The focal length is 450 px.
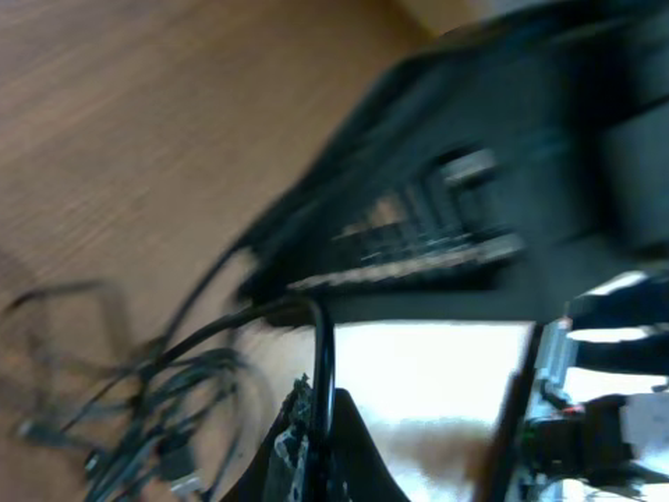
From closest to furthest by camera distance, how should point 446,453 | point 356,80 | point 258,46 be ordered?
point 446,453 < point 258,46 < point 356,80

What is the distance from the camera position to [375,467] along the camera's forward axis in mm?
64

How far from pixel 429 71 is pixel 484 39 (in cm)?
1.1

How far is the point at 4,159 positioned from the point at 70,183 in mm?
53

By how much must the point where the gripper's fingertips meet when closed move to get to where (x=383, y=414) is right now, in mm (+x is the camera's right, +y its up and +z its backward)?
(55, -141, -389)

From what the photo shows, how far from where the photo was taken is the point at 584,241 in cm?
9.7

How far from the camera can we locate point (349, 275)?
11.3 cm

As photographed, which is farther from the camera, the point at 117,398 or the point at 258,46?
the point at 258,46

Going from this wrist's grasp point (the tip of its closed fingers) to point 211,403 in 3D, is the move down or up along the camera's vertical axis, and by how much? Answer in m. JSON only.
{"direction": "down", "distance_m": 0.101}

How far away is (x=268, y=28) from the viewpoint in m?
0.62

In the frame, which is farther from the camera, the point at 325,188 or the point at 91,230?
the point at 91,230

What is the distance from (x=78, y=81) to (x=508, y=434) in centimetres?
63.0

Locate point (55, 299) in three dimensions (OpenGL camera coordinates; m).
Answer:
(-0.230, -0.040, -0.366)

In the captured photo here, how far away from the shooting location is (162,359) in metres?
0.39

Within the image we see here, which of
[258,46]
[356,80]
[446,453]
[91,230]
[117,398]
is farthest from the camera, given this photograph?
[356,80]

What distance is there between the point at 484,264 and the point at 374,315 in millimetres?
30

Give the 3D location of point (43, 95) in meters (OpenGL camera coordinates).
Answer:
(-0.278, 0.149, -0.425)

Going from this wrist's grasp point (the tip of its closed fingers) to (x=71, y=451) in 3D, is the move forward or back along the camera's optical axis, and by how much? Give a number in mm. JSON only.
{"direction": "forward", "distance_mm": 240}

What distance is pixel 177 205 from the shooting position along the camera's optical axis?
1.484ft

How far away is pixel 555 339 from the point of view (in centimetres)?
65.3

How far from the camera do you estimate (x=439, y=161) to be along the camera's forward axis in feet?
0.31

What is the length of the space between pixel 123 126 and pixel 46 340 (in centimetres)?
22.3

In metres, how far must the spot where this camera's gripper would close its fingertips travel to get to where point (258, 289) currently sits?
0.04

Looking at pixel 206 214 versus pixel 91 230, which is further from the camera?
pixel 206 214

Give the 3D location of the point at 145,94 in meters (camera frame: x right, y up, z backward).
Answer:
(-0.203, 0.168, -0.482)

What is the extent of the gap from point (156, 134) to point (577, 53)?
461mm

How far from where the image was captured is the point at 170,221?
1.452 ft
